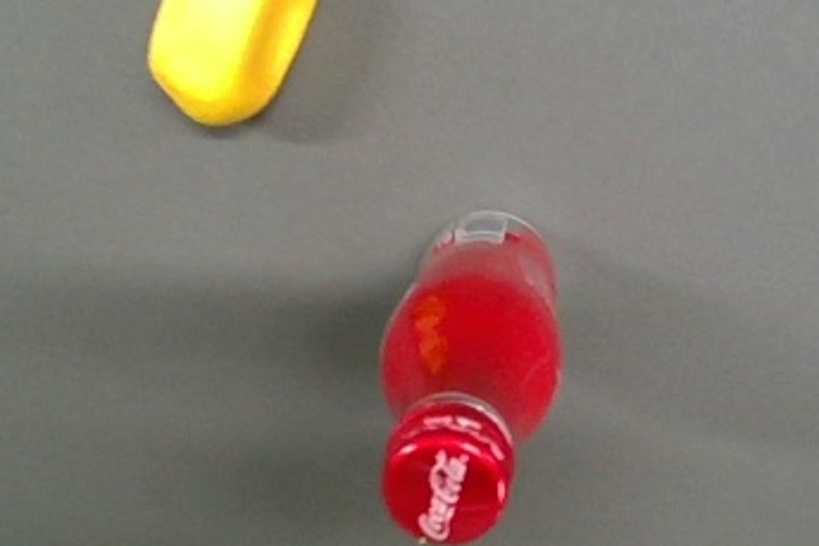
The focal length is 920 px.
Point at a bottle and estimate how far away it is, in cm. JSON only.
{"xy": [472, 337], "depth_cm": 23.0}
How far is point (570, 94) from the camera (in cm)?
34.3
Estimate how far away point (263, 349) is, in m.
0.37
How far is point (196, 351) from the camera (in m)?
0.37
